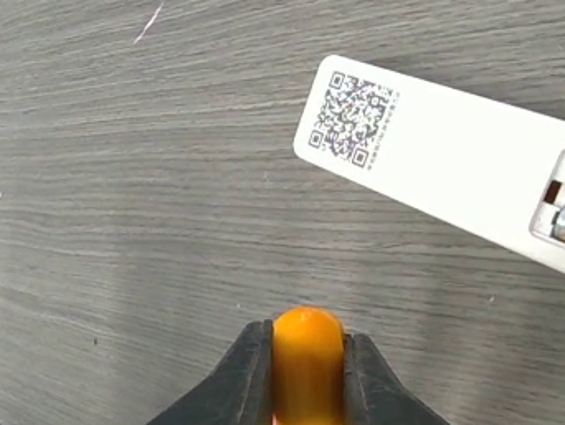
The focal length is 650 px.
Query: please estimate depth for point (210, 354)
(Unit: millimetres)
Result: Around 266 millimetres.
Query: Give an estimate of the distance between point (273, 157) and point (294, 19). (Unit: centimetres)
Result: Around 5.3 centimetres.
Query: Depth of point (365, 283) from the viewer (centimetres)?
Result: Around 21.8 centimetres.
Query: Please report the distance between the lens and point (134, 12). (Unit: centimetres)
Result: Around 32.5 centimetres.
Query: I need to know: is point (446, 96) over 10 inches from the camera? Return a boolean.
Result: False
